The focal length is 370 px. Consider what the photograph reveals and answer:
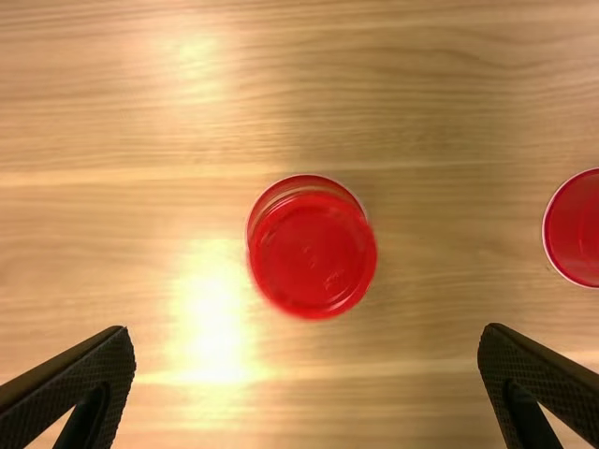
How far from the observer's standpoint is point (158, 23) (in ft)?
0.89

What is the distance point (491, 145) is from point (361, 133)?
0.10 metres

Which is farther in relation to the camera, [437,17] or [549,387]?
[437,17]

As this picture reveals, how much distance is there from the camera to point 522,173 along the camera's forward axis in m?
0.28

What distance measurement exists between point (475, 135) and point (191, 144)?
219mm

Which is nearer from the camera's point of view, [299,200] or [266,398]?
[299,200]

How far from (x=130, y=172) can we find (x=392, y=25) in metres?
0.23

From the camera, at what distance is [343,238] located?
0.567 ft

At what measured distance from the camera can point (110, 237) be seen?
28.2cm

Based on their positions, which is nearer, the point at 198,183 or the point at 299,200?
the point at 299,200

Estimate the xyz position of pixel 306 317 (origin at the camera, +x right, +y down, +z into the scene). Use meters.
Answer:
(0.002, 0.046, 0.177)

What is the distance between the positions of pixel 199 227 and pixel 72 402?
22.7 centimetres

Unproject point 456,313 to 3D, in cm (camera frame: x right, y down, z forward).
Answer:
(12.3, 7.3, 29.1)

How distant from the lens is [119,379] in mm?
76

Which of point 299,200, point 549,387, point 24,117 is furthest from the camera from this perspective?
point 24,117

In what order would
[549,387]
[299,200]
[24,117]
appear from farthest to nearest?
[24,117] > [299,200] > [549,387]

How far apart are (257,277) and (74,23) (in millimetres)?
249

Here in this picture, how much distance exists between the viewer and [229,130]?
0.912 ft

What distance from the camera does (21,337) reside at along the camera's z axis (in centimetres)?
28.6

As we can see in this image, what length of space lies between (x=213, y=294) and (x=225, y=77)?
6.56 inches

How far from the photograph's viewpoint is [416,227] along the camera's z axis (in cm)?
28.6

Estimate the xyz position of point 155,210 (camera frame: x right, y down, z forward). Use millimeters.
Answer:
(-113, -9, 281)

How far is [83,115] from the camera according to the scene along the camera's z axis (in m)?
0.28
